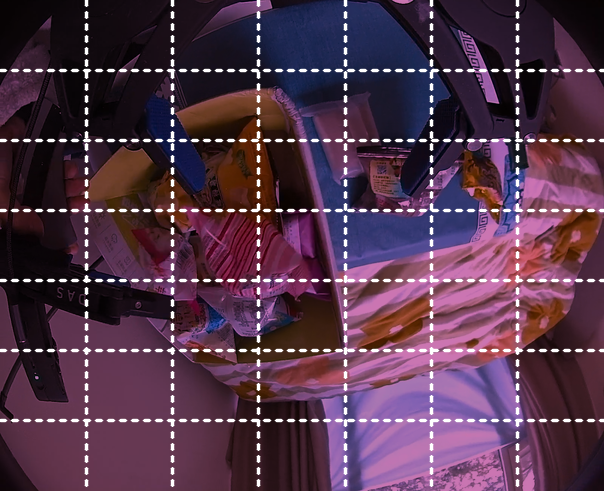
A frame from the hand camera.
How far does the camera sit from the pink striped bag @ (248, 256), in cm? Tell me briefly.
17.4 cm, roughly.
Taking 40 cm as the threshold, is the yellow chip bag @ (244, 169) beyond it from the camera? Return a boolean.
False
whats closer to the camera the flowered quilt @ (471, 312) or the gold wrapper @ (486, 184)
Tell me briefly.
The gold wrapper.
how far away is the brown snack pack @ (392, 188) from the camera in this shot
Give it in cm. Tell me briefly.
Roughly 21.7 cm from the viewpoint.
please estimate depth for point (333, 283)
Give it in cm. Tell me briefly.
Close to 22.8 cm.
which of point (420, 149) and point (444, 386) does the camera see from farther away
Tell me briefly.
point (444, 386)
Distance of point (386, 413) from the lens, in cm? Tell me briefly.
Around 109.7 cm.
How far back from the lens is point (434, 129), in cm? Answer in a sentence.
The depth is 7.0 cm.
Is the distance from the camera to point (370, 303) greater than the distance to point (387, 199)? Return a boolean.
True
